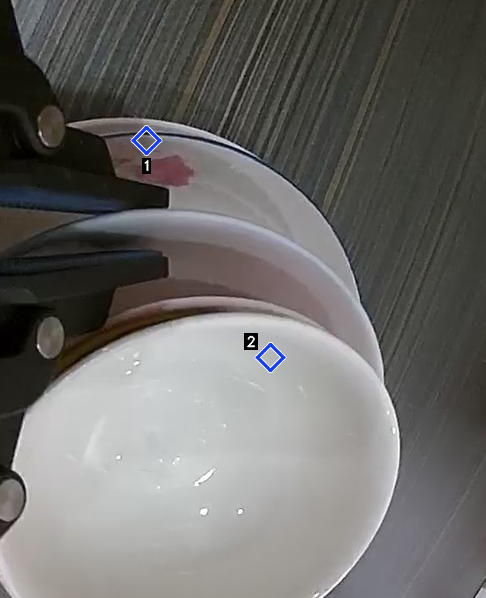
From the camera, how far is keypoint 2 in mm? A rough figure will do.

About 133 mm.

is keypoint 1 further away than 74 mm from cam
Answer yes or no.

yes

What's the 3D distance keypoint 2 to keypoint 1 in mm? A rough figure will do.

It's about 76 mm.

